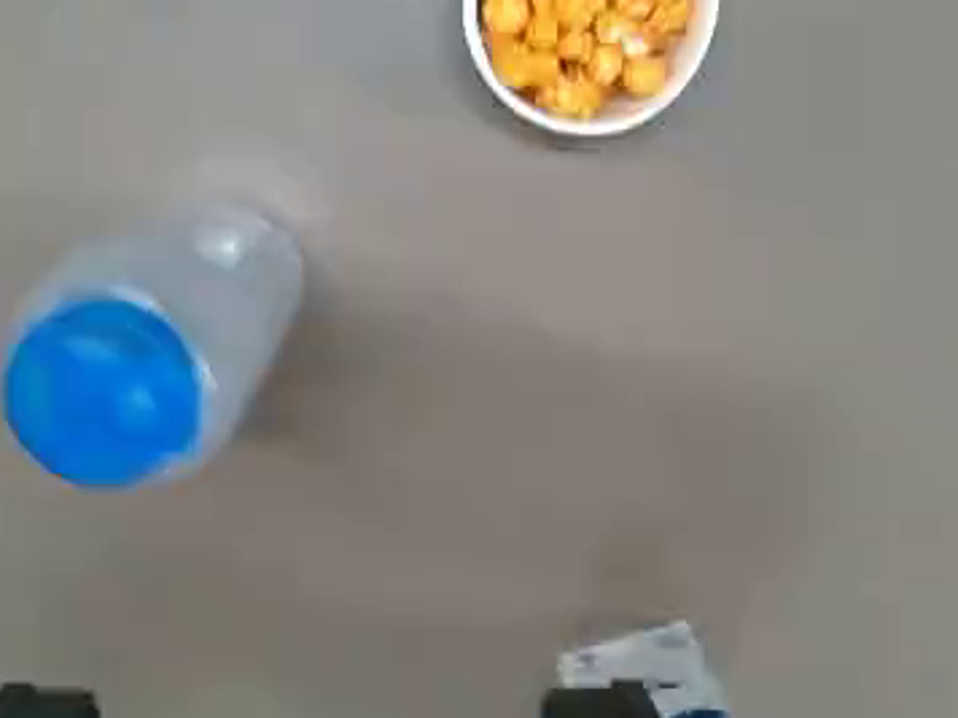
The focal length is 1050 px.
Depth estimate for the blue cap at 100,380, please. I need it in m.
Roughly 0.333 meters.
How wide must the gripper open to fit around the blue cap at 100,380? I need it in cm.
6.4 centimeters wide.
